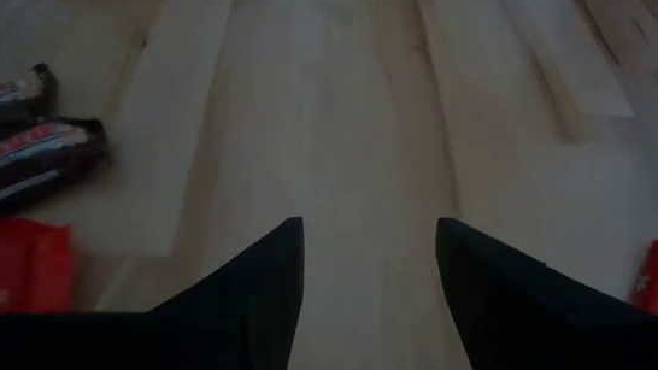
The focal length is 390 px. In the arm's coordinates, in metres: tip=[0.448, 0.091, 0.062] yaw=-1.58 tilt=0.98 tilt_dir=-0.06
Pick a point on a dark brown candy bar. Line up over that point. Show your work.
Dark brown candy bar: at (16, 170)
Spot straight below the gripper: (349, 307)
Gap right in the picture ≈ -0.145 m
Gap up in the picture ≈ 0.046 m
Picture right, in the arm's axes = (cos(yaw), sin(yaw)) = (cos(-1.58), sin(-1.58)) = (-0.009, -1.000)
Picture up, in the arm's axes = (-sin(yaw), cos(yaw)) = (1.000, -0.009)
Move = gap right * picture right + gap up * picture up = -0.145 * (-0.009, -1.000) + 0.046 * (1.000, -0.009) = (0.047, 0.145) m
New position = tip + move = (0.448, 0.091) + (0.047, 0.145) = (0.495, 0.236) m
Distance to move = sqrt(0.047^2 + 0.145^2) = 0.152 m
Lined up before moving (within 0.02 m)? 0.152 >= 0.02, so no
